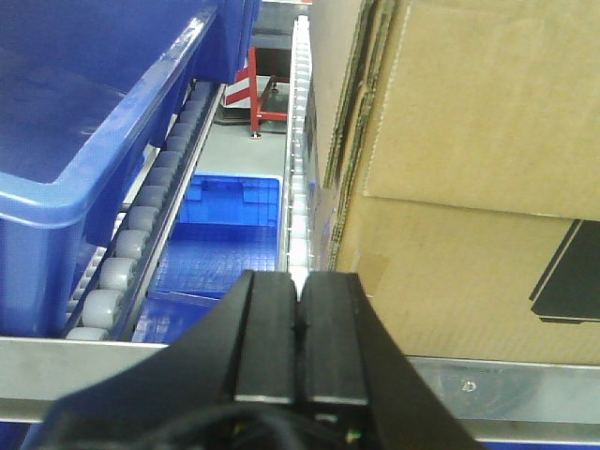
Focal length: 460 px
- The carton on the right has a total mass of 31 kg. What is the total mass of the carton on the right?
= The total mass of the carton on the right is 31 kg.
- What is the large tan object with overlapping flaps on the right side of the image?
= A cardboard box.
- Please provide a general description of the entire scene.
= The photo shows a rack with rows of grey rollers held between metal rails. A large blue plastic container stands on the left and a tan carton stands on the right, with a lower blue surface visible between them. A dark gripper extends into the view from the bottom edge.
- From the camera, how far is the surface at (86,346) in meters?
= 0.308
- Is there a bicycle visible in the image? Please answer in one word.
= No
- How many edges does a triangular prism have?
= A triangular prism has nine edges.
